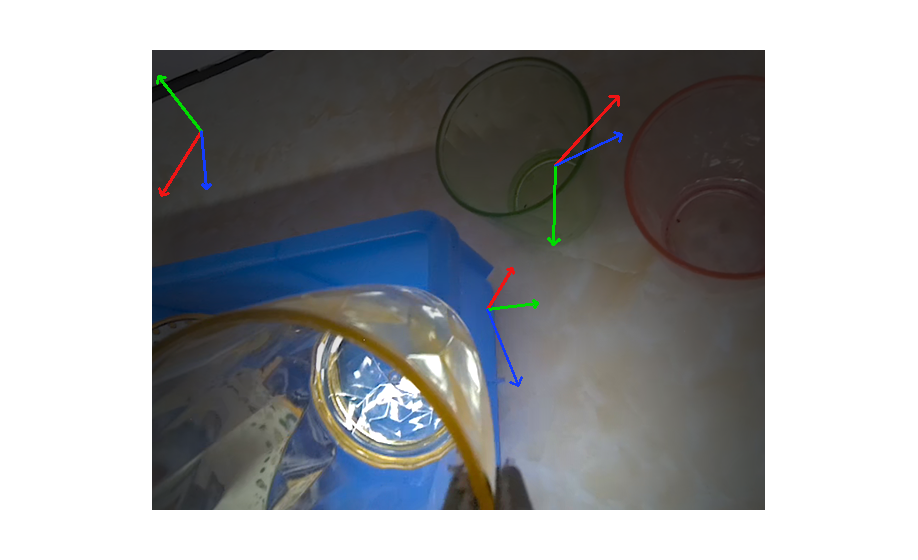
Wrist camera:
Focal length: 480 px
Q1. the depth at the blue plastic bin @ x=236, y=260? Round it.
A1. 11 inches

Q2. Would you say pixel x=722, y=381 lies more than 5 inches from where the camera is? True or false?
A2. true

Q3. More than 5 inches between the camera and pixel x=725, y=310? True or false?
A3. true

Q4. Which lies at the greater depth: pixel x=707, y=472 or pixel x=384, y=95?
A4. pixel x=384, y=95

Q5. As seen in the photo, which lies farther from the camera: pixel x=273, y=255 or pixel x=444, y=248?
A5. pixel x=273, y=255

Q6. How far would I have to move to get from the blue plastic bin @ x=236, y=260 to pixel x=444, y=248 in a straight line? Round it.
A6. 5 inches

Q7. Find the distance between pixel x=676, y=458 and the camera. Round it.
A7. 10 inches

